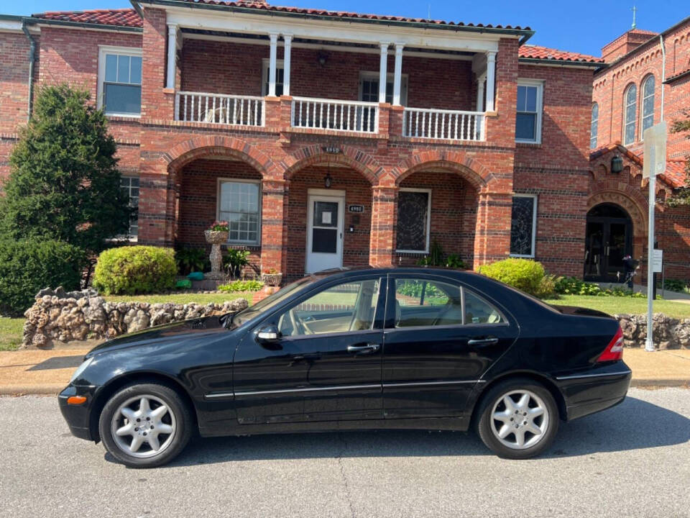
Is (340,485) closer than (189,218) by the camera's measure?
Yes

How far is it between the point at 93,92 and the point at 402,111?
29.6 ft

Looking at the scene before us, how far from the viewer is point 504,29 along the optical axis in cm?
1339

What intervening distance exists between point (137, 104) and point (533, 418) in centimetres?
1459

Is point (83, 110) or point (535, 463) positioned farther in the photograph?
point (83, 110)

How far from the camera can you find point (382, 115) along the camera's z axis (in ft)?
44.1

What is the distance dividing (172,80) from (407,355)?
1150 cm

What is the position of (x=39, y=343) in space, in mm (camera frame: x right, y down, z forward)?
(-4698, 1297, 7828)

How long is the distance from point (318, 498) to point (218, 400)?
1081 mm

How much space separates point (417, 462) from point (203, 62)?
14105 mm

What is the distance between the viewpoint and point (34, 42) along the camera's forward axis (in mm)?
15008

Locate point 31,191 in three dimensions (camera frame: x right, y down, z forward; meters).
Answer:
(-7.02, -1.50, 11.41)

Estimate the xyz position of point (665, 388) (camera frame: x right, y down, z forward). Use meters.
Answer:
(4.16, 1.67, 6.61)

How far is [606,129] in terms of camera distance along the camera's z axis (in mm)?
25141

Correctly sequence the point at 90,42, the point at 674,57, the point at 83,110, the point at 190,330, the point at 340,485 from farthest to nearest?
the point at 674,57, the point at 90,42, the point at 83,110, the point at 190,330, the point at 340,485

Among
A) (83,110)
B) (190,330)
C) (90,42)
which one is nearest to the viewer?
(190,330)

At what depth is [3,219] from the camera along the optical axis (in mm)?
11305

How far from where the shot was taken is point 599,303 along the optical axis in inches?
458

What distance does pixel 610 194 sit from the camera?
17.3 m

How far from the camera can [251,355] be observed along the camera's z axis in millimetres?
4031

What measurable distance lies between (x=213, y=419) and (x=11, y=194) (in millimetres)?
9973

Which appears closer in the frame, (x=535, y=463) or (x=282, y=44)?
(x=535, y=463)

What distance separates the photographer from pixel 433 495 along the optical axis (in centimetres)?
360
